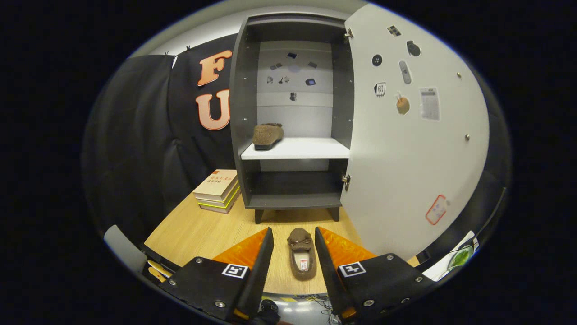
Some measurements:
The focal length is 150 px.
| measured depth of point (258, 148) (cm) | 43.8 |
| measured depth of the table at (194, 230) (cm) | 44.7 |
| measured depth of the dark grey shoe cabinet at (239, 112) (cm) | 37.8 |
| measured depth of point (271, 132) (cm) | 43.4 |
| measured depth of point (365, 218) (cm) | 32.7 |
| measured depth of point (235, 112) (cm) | 35.6 |
